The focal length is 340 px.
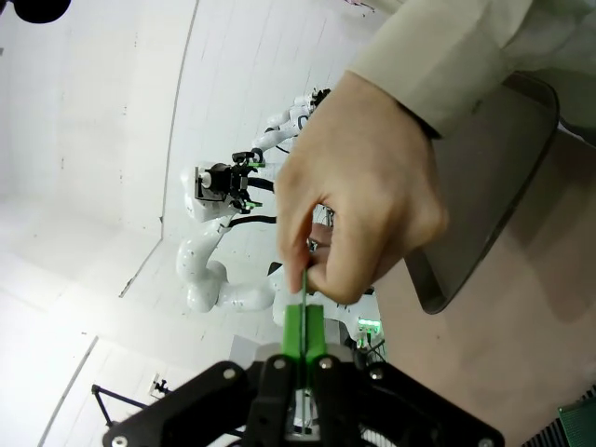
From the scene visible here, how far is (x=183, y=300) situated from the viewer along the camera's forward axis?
3.496 metres

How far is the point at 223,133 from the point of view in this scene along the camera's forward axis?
131.95 inches

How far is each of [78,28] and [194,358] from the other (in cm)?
383.6

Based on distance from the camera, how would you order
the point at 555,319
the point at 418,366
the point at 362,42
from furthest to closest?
1. the point at 362,42
2. the point at 418,366
3. the point at 555,319

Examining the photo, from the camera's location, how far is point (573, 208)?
31.4cm

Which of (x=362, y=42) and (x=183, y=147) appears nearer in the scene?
(x=362, y=42)

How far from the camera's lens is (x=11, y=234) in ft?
10.792

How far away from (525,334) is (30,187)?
558.0cm

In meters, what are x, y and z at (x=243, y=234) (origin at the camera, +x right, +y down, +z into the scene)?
(-0.677, 0.024, 4.110)

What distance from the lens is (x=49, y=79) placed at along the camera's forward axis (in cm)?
298.2

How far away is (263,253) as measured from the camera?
13.724ft

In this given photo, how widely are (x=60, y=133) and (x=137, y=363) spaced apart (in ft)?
9.878

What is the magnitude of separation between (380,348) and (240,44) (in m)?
2.947

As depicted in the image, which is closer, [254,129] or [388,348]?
[388,348]

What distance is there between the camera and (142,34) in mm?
2771

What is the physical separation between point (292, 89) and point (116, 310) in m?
2.890

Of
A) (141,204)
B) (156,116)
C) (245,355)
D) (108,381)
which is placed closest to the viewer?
(245,355)

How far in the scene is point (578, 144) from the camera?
12.33 inches

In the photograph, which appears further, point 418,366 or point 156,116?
point 156,116

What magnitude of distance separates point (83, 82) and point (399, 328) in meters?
4.074

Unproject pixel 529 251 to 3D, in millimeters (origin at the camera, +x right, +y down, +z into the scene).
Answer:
(320, 27, 384)

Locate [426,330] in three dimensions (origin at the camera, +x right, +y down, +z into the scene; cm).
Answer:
(25.4, 19.3, 60.4)

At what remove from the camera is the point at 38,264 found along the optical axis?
3.120 m
